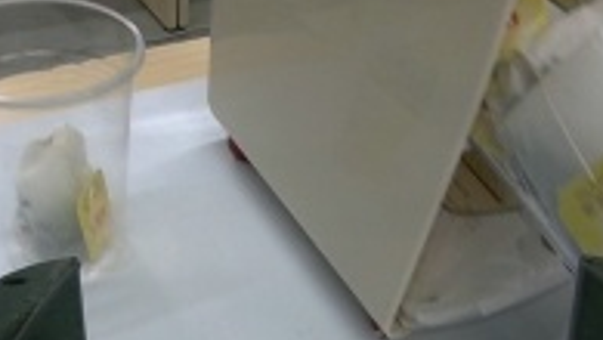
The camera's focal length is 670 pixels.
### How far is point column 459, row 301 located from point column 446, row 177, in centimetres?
6.3

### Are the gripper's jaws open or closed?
The gripper is open.

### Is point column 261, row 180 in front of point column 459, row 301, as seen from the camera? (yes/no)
no

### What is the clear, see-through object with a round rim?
It is a clear plastic cup.

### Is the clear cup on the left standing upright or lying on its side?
It is standing upright.

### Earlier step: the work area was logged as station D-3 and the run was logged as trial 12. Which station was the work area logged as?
Station D-3

